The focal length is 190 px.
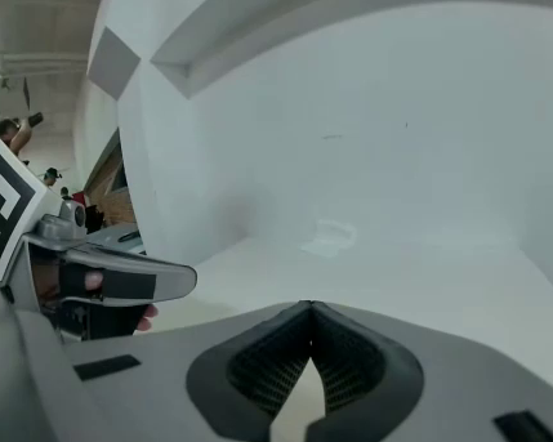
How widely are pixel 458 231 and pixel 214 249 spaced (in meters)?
0.847

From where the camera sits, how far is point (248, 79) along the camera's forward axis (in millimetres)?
501

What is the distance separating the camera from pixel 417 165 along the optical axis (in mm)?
329

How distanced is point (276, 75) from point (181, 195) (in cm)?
53.2

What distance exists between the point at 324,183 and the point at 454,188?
1.005 ft

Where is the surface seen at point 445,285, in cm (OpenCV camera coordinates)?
(27.9, 11.8, 24.7)

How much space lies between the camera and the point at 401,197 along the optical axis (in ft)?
1.218

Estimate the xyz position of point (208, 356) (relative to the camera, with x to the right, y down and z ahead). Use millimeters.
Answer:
(-27, 51, 67)

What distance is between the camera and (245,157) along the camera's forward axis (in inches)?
23.71

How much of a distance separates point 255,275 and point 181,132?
1.997ft

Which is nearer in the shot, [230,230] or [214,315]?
[214,315]

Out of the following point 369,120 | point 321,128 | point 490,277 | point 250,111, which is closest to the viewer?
point 490,277

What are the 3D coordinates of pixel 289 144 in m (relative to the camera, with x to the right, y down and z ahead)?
(0.030, -0.203, 0.497)

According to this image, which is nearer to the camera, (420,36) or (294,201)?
(420,36)

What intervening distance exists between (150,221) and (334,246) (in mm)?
724

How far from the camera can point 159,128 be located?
0.628 metres

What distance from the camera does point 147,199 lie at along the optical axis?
0.716 metres

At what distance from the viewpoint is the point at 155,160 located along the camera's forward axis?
0.637 m

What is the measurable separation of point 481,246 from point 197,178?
3.050ft

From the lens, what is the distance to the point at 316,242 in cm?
53.2

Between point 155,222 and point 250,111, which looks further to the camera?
point 155,222

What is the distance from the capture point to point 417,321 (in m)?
0.214

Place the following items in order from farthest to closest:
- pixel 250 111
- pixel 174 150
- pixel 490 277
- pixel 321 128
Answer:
pixel 174 150
pixel 250 111
pixel 321 128
pixel 490 277
